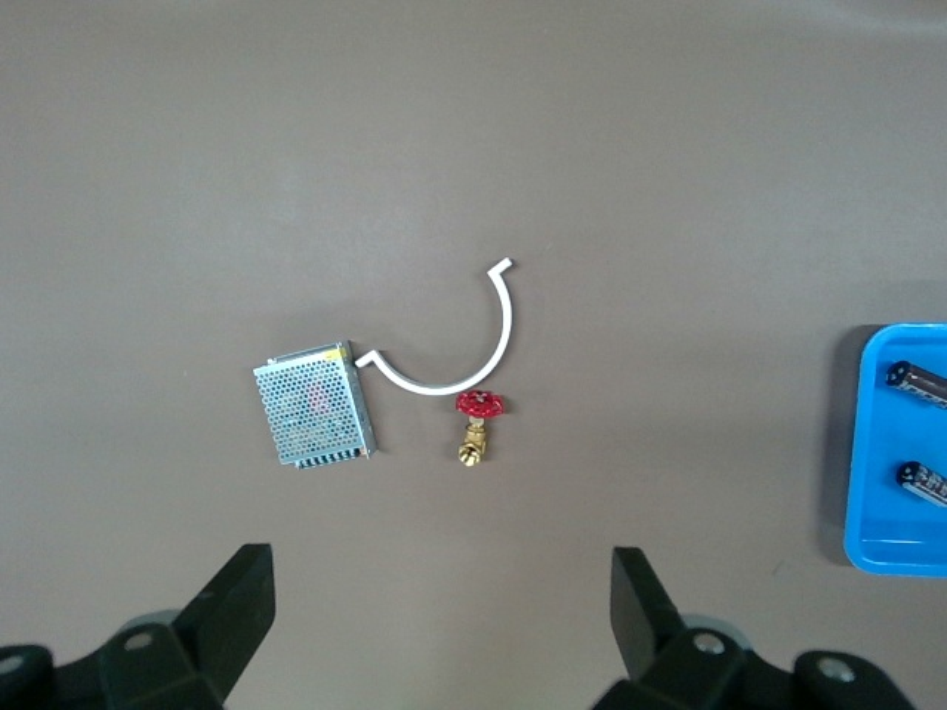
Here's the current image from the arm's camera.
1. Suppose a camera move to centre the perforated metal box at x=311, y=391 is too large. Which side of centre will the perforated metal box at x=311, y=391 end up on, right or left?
Right
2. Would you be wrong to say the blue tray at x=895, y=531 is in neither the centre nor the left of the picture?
No
